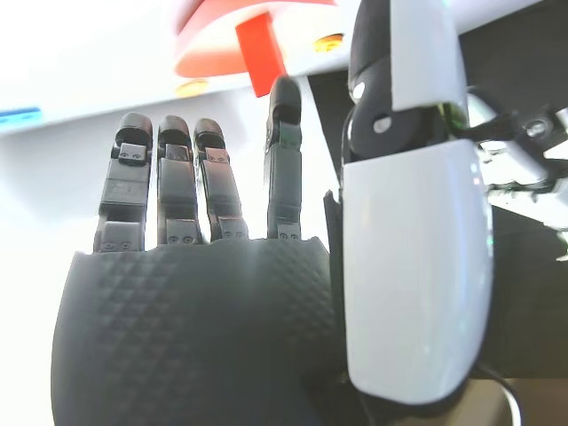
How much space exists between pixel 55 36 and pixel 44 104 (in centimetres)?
13.4

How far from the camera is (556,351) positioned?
763 millimetres

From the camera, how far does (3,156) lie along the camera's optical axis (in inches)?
12.95

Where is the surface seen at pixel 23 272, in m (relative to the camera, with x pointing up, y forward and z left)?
(-0.058, 0.361, 0.353)

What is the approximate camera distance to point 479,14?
1.663 feet

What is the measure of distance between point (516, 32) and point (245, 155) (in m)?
0.67

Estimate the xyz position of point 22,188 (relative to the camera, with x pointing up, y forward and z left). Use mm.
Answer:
(52, 348, 341)

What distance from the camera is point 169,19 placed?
0.22 metres

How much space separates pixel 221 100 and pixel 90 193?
0.936 ft

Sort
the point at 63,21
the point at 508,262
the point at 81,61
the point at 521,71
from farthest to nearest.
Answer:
1. the point at 508,262
2. the point at 521,71
3. the point at 81,61
4. the point at 63,21

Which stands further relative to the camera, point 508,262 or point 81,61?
point 508,262

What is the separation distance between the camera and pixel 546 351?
2.544 feet

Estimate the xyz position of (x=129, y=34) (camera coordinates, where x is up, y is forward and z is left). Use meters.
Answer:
(0.156, 0.217, 0.125)

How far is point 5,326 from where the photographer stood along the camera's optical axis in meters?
0.35

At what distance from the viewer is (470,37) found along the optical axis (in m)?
0.64

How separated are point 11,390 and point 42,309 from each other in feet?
0.38

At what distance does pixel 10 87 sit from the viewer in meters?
0.23

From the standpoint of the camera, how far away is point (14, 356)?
358mm

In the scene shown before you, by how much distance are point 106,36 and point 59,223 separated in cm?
28.5

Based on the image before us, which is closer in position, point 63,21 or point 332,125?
point 63,21

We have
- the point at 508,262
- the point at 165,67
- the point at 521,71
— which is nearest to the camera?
the point at 165,67

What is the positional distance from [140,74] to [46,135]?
0.555 ft

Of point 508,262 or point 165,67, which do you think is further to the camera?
point 508,262
